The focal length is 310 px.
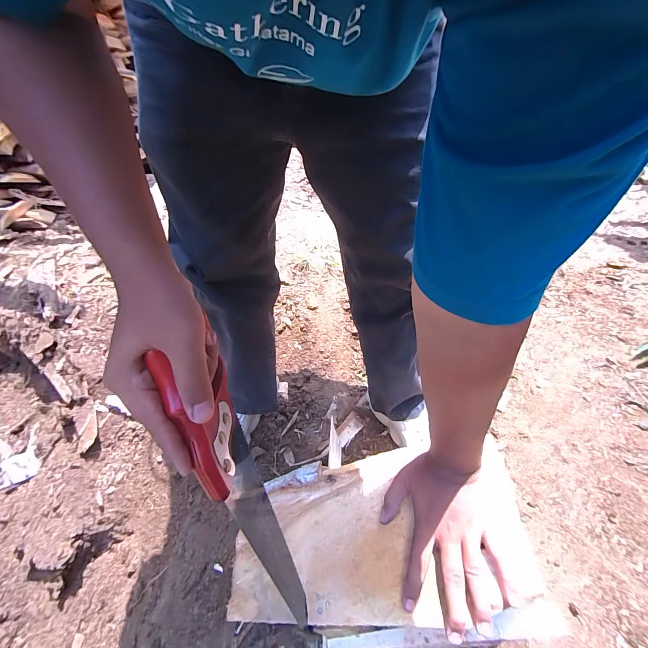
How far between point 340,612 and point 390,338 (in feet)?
1.36

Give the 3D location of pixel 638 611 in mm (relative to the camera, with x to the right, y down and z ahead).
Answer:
(529, 484, 527)

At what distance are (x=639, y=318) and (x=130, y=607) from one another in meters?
1.42

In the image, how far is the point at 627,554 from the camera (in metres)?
0.57

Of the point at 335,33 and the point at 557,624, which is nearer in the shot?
the point at 335,33

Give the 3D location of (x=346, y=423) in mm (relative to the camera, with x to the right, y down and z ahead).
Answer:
(59, 255, 801)

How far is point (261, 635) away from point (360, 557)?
432mm

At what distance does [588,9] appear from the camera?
0.10 m

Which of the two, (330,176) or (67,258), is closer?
(330,176)

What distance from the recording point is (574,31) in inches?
4.26

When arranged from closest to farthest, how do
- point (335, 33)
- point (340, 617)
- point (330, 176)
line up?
point (335, 33), point (340, 617), point (330, 176)

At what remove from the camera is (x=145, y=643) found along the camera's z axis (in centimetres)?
65.0

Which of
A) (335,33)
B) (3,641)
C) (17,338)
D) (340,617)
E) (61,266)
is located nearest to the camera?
(335,33)

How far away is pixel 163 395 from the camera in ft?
0.76

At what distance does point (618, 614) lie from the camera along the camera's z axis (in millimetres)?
528

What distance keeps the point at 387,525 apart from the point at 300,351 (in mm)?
535

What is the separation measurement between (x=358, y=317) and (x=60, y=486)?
0.77 metres

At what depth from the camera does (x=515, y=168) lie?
14.4cm

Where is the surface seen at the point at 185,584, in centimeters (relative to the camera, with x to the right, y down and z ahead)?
(-28.8, 54.3, 65.3)

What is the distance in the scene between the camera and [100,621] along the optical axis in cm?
70.4

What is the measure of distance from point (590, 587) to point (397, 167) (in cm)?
78.4

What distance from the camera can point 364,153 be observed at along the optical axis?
43.7cm

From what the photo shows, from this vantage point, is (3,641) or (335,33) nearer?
(335,33)
